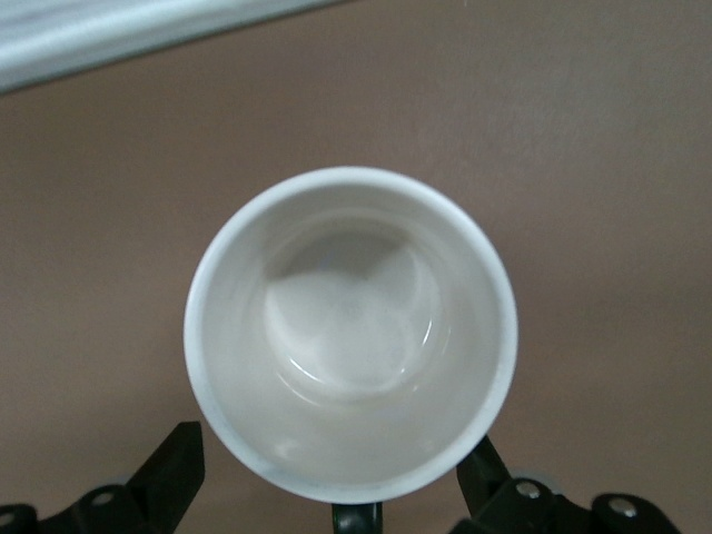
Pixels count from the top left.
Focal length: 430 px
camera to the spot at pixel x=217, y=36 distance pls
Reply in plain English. 20.8 cm.
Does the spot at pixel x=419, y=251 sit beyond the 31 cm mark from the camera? no
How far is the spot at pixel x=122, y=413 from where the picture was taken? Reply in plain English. Estimated at 20.8 cm.
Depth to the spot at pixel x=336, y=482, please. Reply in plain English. 12.5 cm.
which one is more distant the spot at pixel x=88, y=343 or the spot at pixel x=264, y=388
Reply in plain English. The spot at pixel x=88, y=343 is farther.
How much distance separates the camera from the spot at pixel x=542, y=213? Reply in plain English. Roughly 21.3 cm from the viewpoint.
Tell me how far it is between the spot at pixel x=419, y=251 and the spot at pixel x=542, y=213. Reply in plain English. approx 7.5 cm
